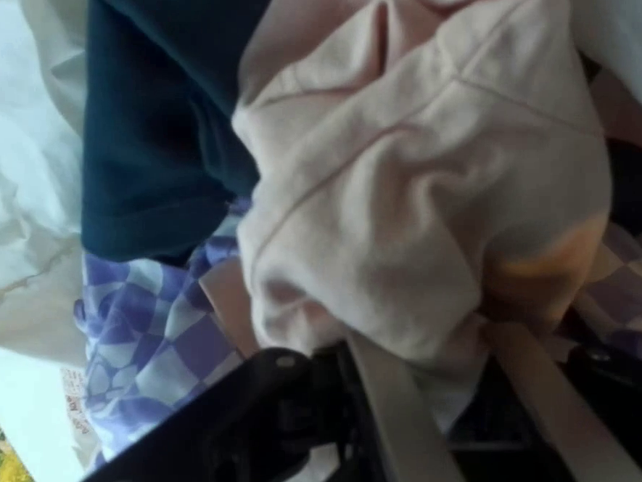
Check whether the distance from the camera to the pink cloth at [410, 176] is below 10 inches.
yes

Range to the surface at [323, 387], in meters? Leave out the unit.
0.118

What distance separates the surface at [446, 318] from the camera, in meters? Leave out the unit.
0.116

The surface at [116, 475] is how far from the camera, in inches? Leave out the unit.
3.2

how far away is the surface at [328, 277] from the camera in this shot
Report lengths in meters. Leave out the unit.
0.115

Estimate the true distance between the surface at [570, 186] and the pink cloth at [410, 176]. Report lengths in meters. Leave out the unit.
0.034

